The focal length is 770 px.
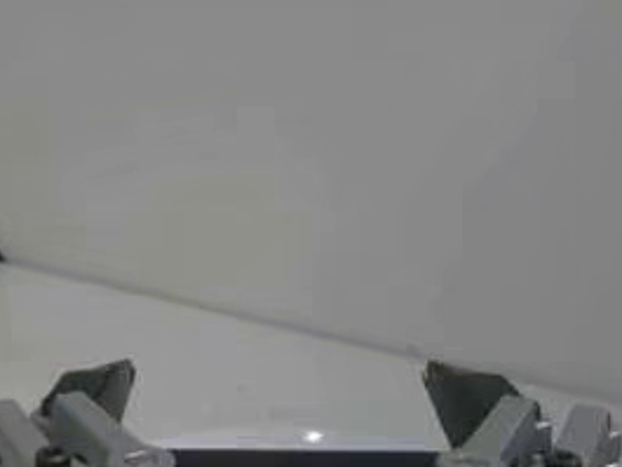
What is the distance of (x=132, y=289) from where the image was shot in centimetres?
63.8

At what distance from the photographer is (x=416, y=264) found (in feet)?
1.906

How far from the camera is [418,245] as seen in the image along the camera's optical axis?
22.70 inches

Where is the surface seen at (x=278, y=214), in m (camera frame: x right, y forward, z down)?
(-0.027, 0.592, -0.015)

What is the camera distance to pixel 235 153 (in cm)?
58.4

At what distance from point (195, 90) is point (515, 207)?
24.9 centimetres

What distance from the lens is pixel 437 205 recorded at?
0.564m

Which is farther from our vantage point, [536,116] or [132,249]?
[132,249]

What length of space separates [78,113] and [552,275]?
0.381m

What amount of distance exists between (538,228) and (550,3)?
154 millimetres

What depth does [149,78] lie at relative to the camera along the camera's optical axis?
0.582 m

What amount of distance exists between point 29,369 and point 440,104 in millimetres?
332

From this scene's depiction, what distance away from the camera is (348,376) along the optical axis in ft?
1.823

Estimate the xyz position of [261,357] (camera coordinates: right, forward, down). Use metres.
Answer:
(-0.037, 0.562, 0.090)

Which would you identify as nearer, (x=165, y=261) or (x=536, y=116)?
(x=536, y=116)

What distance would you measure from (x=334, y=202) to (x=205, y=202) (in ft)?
0.337

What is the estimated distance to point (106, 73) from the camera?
58.7cm

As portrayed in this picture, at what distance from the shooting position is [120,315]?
0.596m

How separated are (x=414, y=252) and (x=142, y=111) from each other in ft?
0.771

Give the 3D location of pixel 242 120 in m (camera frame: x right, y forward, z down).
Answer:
(-0.052, 0.576, -0.085)
